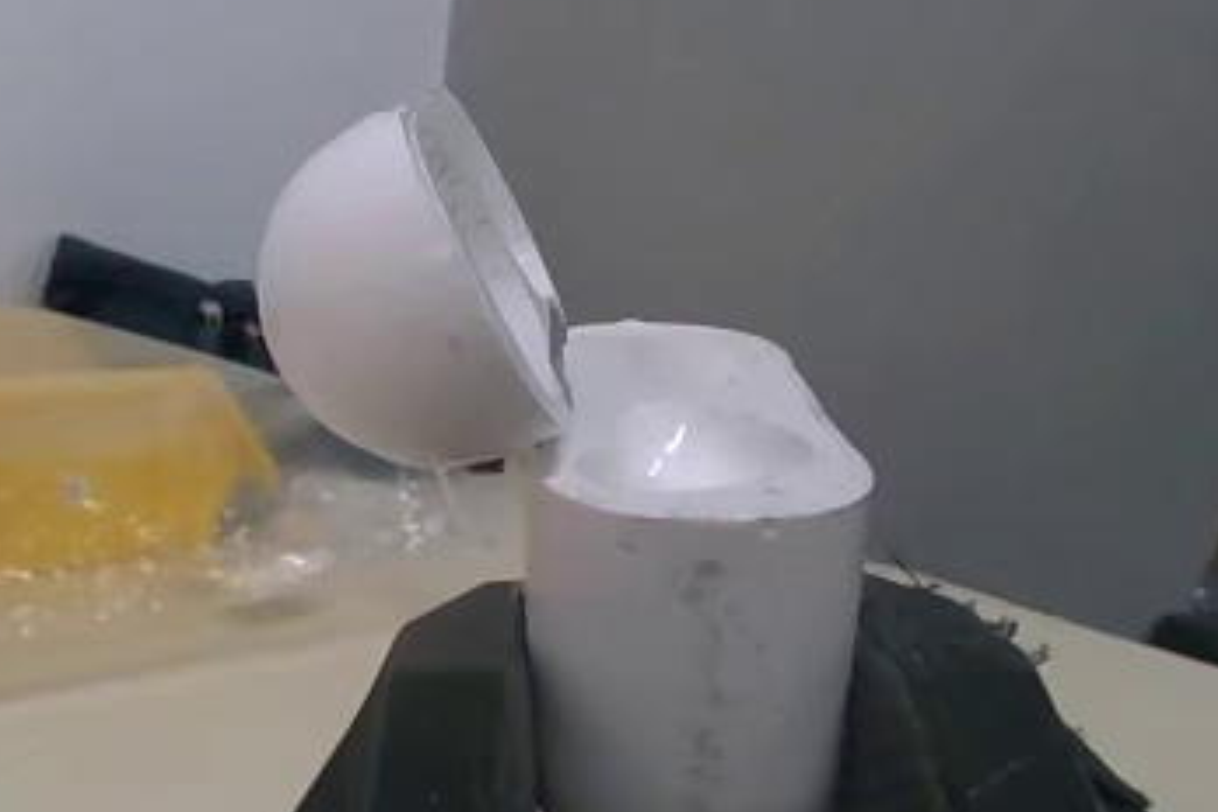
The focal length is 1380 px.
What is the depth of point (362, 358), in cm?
7.8
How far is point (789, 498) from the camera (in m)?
0.078
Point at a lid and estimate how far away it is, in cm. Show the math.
Position in the image: (414, 330)
Edges: (330, 140), (478, 461)
Span in pixels = sqrt((478 - 330)**2 + (461 - 140)**2) = 353 px
True span ~ 2.1 cm
Depth = focal length * true span / span in pixels = 1380 * 2.1 / 353 = 8.2 cm
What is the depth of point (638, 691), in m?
0.079
